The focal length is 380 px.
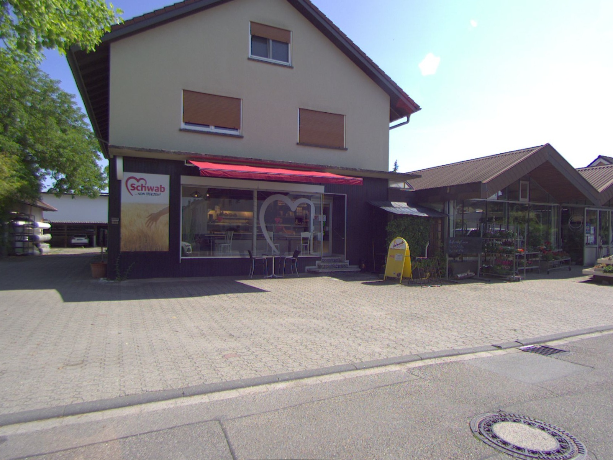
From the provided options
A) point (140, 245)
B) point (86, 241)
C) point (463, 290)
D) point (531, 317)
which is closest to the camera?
point (531, 317)

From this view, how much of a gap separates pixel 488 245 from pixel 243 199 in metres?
10.5

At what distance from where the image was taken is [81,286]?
9851 mm

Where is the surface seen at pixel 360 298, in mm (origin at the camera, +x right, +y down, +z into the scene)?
(1280, 1568, 9095)

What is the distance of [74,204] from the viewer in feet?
152

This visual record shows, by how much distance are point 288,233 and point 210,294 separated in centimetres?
538

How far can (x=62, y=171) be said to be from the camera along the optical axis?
27.3m

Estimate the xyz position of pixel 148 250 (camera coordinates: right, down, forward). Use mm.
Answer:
(-4797, 610, 11267)

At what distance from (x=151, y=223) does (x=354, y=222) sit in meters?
7.22

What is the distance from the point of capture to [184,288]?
9757 millimetres

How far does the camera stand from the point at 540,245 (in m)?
15.9

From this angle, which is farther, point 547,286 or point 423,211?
point 423,211

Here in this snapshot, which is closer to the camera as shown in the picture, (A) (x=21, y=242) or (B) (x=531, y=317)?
(B) (x=531, y=317)

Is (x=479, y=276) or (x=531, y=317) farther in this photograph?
(x=479, y=276)

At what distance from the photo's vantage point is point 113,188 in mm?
10887

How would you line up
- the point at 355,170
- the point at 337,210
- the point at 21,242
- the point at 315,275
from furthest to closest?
1. the point at 21,242
2. the point at 337,210
3. the point at 355,170
4. the point at 315,275

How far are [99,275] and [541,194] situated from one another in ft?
58.2

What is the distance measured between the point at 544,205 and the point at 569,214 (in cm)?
715

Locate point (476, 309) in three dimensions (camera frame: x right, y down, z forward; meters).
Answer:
(3.63, 1.64, 8.18)

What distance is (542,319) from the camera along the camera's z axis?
24.2ft

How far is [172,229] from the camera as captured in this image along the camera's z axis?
456 inches

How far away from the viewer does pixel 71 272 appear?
12385 millimetres

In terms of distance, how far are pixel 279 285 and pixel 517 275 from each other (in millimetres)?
8867
